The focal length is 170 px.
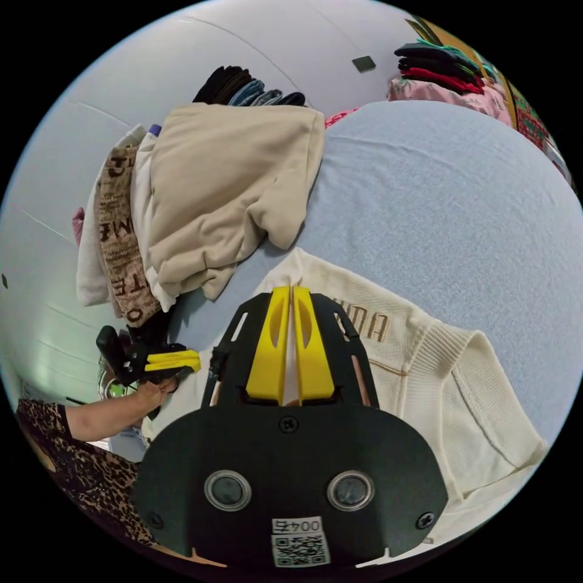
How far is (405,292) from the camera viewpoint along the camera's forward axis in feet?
0.389

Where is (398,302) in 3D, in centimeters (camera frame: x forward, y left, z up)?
(11.3, -8.1, -0.5)

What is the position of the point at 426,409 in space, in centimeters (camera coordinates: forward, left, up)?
(8.0, -9.5, -8.0)

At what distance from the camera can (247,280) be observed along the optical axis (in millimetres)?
262

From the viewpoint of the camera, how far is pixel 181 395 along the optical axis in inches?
11.19

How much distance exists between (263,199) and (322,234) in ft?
0.295

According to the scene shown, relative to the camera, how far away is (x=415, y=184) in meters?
0.138

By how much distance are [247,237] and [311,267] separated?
136 millimetres

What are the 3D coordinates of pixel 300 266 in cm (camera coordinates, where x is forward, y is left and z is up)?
(17.6, -1.0, 3.0)

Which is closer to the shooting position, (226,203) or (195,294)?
(226,203)

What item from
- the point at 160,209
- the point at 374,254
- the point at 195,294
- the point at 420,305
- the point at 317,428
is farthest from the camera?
the point at 195,294

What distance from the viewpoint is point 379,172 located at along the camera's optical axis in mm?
174

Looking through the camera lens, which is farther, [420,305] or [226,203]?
[226,203]

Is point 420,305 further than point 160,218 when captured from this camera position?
No

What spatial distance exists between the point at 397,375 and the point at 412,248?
0.355 feet

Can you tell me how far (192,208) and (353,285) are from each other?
0.844 feet

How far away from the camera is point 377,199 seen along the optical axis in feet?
0.543

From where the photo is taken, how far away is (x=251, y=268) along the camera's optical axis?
0.265 metres

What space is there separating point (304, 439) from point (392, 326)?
0.104 meters

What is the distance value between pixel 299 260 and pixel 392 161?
196mm

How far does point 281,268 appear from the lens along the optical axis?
18.9 cm

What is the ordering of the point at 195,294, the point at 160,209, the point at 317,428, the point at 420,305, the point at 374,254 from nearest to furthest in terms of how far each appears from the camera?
the point at 317,428
the point at 420,305
the point at 374,254
the point at 160,209
the point at 195,294

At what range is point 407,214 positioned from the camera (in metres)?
0.138
